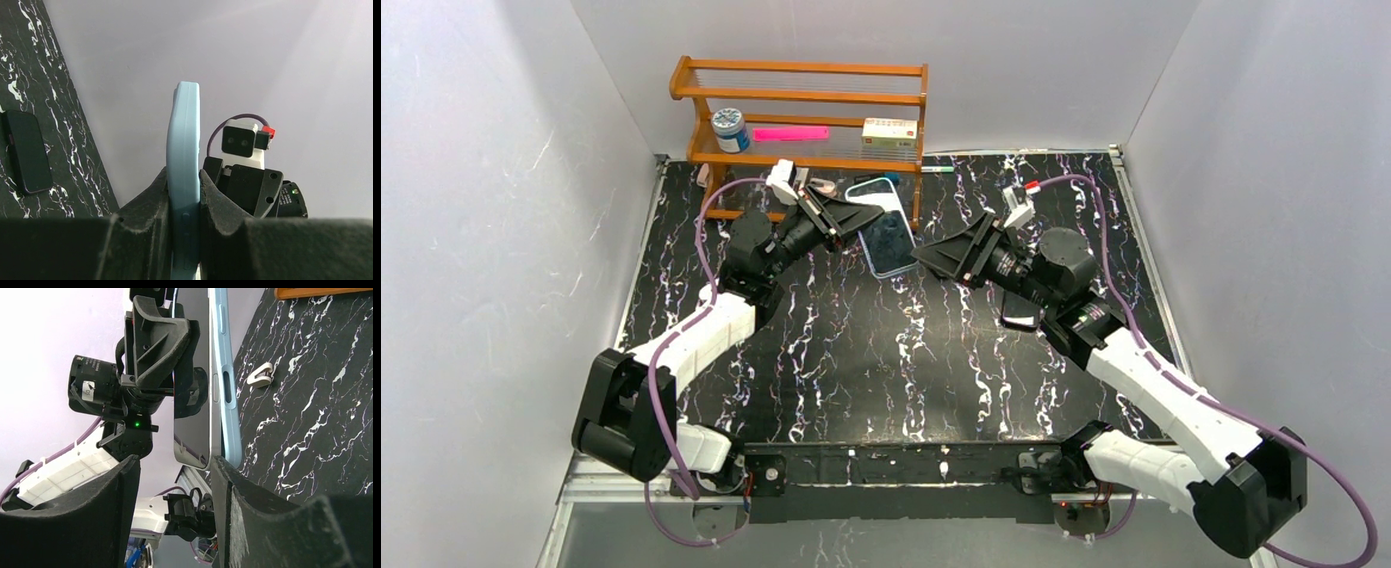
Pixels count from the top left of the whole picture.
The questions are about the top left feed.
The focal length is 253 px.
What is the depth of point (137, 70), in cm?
72.3
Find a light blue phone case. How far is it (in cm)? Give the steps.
Location: (184, 175)
Edge pixels: (167, 181), (199, 181)
Apparent size = 199 − 167 = 32 px
Actual size ≈ 1.2 cm
Distance = focal length × actual size ÷ apparent size = 253 × 1.2 ÷ 32 = 9.5 cm
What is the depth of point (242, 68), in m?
0.702
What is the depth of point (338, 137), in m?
0.727
